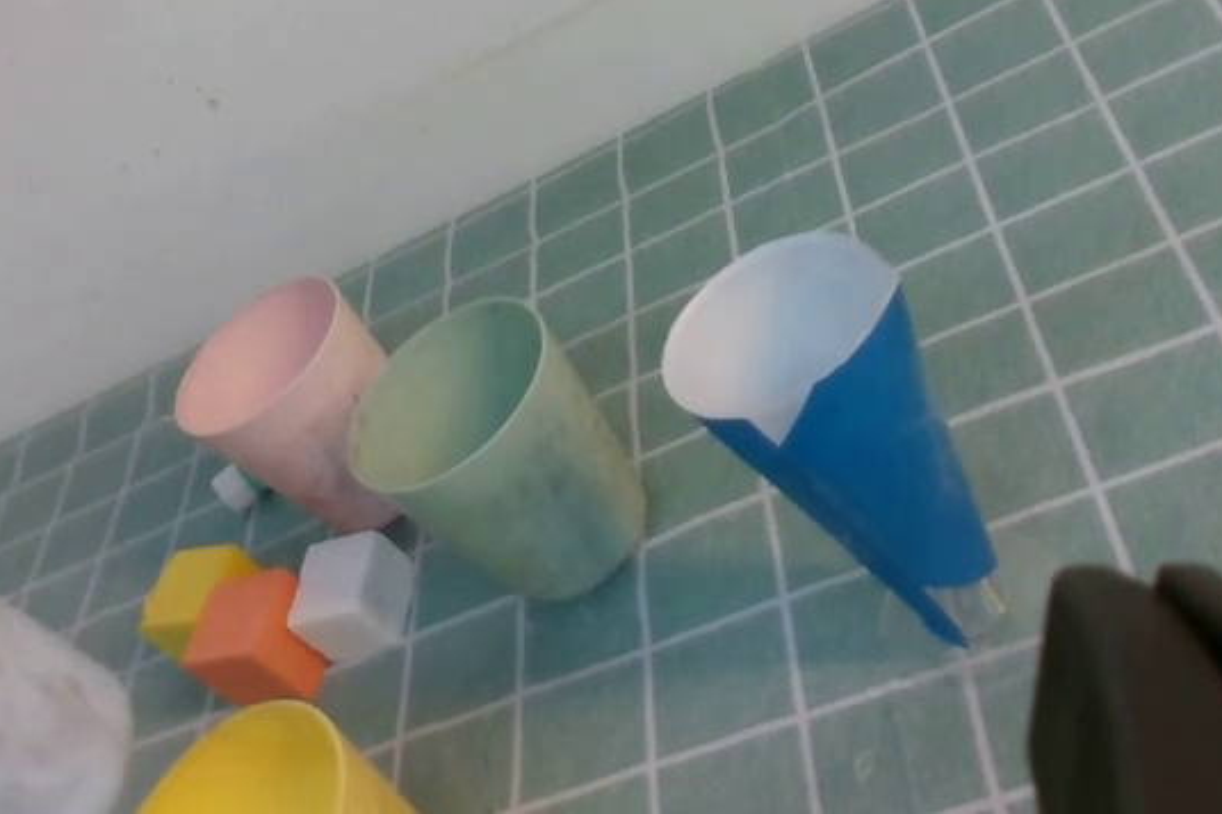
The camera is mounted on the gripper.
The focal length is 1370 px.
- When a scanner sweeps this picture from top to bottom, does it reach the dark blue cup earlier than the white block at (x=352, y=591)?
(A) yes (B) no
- (A)
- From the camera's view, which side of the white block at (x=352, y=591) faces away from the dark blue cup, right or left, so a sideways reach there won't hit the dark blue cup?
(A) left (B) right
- (A)
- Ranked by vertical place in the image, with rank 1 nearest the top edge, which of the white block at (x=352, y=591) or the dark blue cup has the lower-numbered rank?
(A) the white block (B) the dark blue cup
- (B)
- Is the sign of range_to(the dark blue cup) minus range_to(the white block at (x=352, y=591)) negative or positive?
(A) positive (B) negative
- (B)
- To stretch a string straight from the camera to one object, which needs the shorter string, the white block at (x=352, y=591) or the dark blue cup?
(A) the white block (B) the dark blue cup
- (B)
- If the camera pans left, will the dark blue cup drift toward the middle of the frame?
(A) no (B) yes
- (A)
